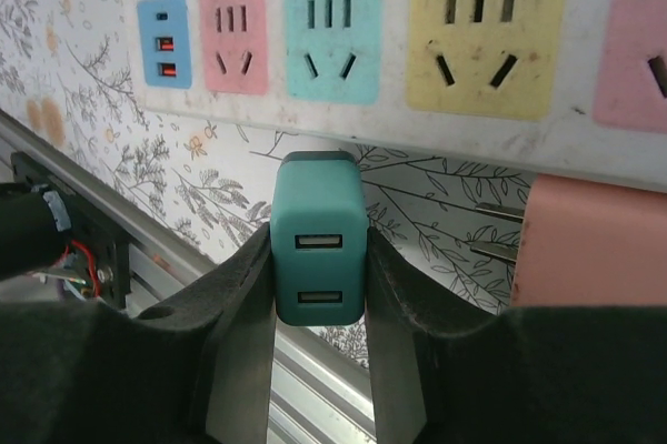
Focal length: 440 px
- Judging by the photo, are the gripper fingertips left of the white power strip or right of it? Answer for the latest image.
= left
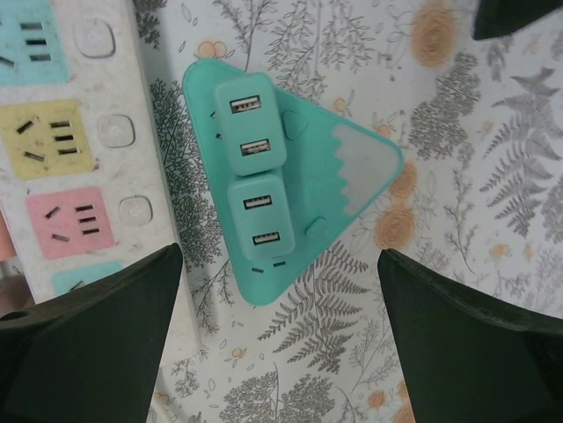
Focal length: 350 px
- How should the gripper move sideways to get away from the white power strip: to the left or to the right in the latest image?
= right
